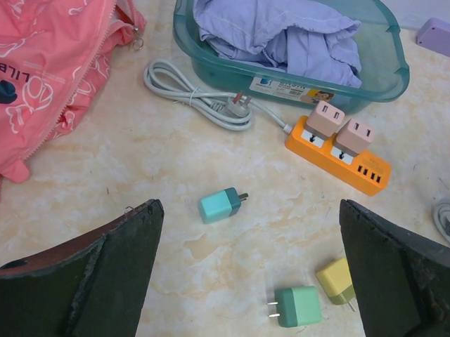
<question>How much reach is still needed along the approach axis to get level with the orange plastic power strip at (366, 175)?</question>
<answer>The orange plastic power strip at (366, 175) is 7.6 inches ahead.</answer>
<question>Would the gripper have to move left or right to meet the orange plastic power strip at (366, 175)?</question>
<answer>right</answer>
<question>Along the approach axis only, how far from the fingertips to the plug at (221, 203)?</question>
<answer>4.7 inches along the approach axis.</answer>
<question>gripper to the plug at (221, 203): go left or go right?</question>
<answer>Going by the photo, left.</answer>
